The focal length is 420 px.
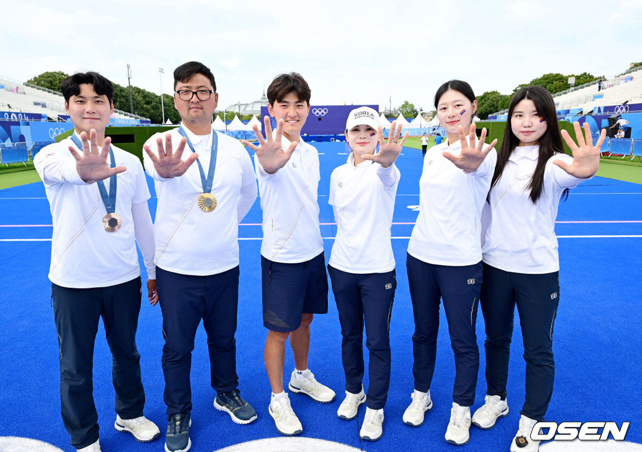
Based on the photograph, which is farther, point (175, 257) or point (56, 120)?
point (56, 120)

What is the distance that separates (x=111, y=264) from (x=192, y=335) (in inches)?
28.9

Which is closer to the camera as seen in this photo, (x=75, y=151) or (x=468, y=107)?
(x=75, y=151)

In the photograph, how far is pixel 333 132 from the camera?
152ft

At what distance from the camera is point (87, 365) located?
2.72 meters

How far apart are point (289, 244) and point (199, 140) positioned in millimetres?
942

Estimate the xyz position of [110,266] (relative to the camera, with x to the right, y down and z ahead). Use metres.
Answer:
(-1.35, 0.26, 2.67)

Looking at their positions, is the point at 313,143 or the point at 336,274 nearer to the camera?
the point at 336,274

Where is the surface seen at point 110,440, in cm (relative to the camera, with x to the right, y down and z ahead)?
(-148, 150, 294)

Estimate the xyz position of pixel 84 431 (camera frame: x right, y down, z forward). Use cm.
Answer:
(-153, 133, 270)

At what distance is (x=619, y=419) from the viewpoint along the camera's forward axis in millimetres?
3057

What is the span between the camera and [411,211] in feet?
33.8

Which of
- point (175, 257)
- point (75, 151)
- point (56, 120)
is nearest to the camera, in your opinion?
point (75, 151)

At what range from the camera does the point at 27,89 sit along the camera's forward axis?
52625 millimetres

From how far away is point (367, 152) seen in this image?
117 inches

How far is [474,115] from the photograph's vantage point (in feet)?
9.59

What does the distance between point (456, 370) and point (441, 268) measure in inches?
29.4

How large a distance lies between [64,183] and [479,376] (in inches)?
139

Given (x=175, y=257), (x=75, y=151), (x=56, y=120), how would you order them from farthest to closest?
1. (x=56, y=120)
2. (x=175, y=257)
3. (x=75, y=151)

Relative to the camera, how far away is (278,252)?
298 centimetres

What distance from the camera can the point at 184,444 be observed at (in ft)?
9.18

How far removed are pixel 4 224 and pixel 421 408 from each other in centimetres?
978

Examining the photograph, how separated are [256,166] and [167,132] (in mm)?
637
